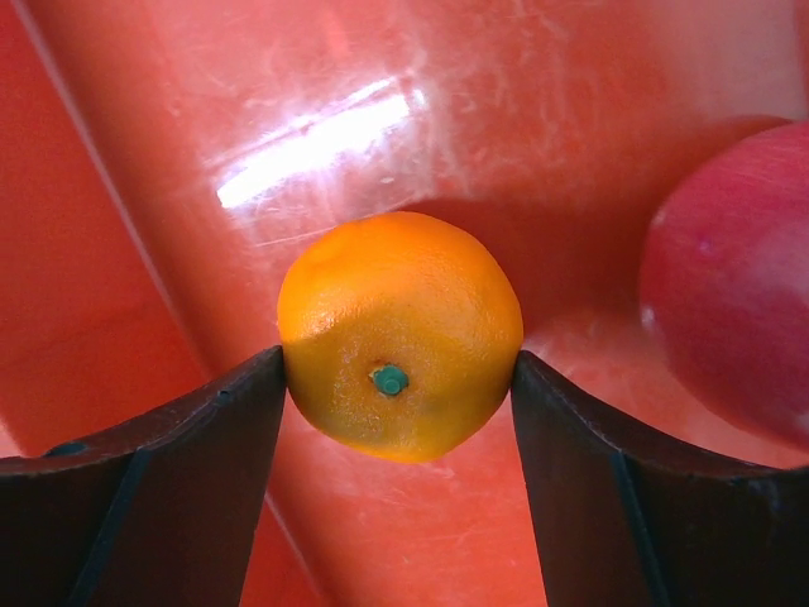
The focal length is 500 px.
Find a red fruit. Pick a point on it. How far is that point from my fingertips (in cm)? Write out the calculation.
Where the fingertips would meet: at (396, 362), depth ≈ 14.9 cm
Red fruit: at (726, 258), depth ≈ 10.4 cm
Forward = object depth - fingertip depth = 10.4 - 14.9 = -4.5 cm
Right of the fingertips ≈ 7.1 cm
Down from the fingertips ≈ -2.7 cm
Distance = √(forward² + right² + down²) = √((-4.5)² + 7.1² + (-2.7)²) = 8.8 cm
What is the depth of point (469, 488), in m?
0.203
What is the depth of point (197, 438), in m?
0.091
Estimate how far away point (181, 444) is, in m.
0.085
